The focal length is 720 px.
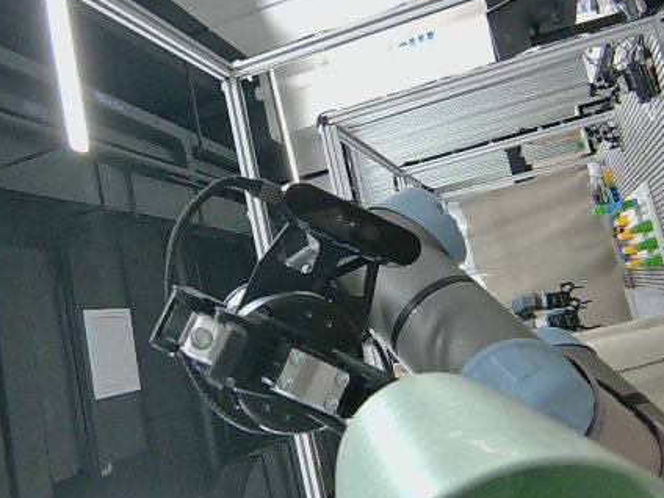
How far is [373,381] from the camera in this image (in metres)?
0.389

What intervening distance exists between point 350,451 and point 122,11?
1118 mm

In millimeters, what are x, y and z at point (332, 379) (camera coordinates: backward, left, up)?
(-385, 0, -69)

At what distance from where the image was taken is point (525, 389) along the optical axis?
404 millimetres

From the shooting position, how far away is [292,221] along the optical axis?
474 millimetres

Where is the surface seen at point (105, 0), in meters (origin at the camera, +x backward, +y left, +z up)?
(-1.108, 0.358, 0.393)

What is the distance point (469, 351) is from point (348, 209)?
0.368ft

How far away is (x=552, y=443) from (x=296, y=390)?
23.7 cm

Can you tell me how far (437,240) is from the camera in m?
0.545

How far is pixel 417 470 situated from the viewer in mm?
153

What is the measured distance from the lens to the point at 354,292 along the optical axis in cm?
47.3

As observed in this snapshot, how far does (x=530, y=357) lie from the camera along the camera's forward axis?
0.421 m

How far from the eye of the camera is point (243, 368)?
0.393 m

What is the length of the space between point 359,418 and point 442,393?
0.028 m

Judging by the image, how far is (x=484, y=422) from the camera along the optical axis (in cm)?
16.2

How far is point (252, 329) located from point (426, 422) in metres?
0.234

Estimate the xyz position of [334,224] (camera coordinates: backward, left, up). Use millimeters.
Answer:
(-442, -1, 15)

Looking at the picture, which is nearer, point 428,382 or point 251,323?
point 428,382

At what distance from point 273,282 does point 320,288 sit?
3.1 cm
